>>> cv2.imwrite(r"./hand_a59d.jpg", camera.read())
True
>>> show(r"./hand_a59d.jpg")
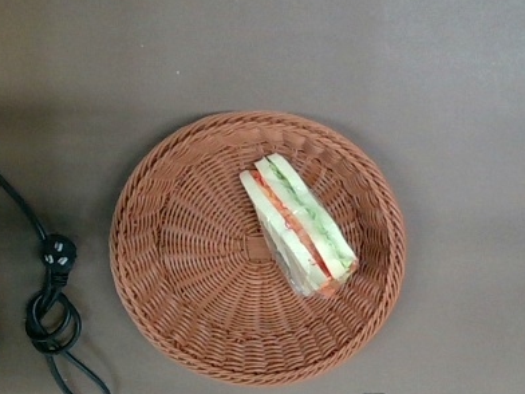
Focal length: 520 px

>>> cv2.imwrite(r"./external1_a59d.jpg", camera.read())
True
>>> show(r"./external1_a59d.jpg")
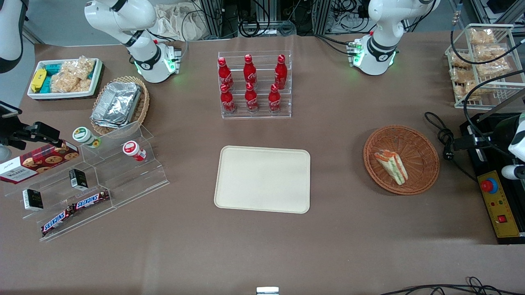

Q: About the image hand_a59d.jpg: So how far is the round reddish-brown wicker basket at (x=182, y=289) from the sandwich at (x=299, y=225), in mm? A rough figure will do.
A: Around 177 mm
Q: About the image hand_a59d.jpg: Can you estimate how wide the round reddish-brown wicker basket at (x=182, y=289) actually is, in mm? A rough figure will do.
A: Around 292 mm
